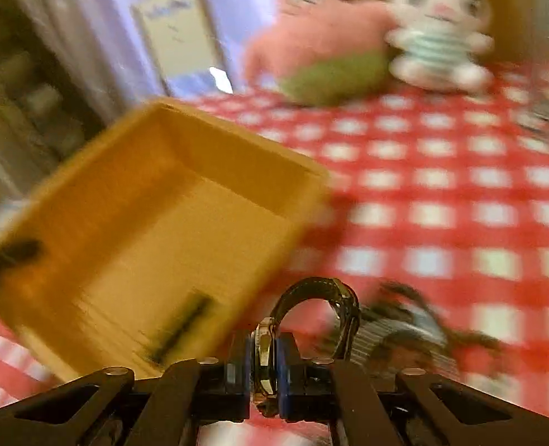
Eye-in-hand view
For this image, is point 392,257 less than 50 centimetres away from the camera? Answer yes or no. Answer: Yes
For this image, is point 296,115 less than 110 centimetres away from the camera? Answer yes or no. Answer: Yes
For this image, is point 74,10 less than 350 centimetres away from the camera? Answer yes or no. Answer: Yes
For this image, is point 485,378 less than 40 centimetres away from the camera? Answer yes or no. Answer: Yes
For this image, is point 22,260 less than 20 centimetres away from the camera? Answer yes or no. Answer: No
For this image, is point 8,275 less than 20 centimetres away from the camera? Answer yes or no. Answer: No
